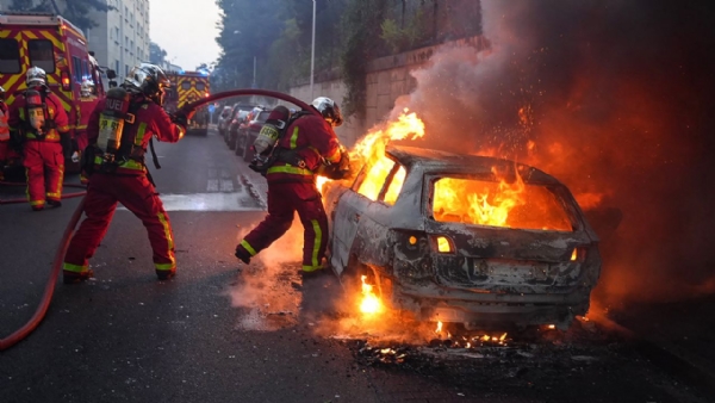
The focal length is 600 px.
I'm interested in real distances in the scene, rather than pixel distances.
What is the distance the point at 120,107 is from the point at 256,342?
2519 mm

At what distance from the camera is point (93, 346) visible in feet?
13.6

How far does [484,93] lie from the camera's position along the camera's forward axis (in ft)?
24.7

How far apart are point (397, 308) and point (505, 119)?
406 centimetres

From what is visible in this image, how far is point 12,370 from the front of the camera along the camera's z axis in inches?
146

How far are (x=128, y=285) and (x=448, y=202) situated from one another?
3019mm

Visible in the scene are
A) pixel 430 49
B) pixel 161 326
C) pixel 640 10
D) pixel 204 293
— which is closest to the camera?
pixel 161 326

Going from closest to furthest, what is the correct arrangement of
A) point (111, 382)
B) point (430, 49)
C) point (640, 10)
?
point (111, 382), point (640, 10), point (430, 49)

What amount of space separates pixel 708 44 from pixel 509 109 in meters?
2.18

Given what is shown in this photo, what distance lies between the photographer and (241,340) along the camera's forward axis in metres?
4.38

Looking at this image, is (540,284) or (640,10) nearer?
(540,284)

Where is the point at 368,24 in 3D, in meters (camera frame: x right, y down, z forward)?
(0.36, -5.63, 19.20)

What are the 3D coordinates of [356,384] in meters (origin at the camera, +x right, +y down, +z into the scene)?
(0.00, 1.13, 3.73)

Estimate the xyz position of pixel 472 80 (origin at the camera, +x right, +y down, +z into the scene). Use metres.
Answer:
(1.46, -1.54, 7.68)

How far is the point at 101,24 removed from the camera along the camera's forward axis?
163 ft

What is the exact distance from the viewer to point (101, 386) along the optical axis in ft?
11.6

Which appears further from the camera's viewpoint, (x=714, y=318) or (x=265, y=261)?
(x=265, y=261)

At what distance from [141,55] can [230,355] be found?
242 feet

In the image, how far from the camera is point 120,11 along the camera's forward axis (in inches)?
2180

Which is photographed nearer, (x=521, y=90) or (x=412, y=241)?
(x=412, y=241)

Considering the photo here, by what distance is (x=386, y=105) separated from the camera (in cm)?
1712

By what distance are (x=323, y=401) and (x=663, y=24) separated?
17.9 ft

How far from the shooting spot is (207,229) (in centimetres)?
830
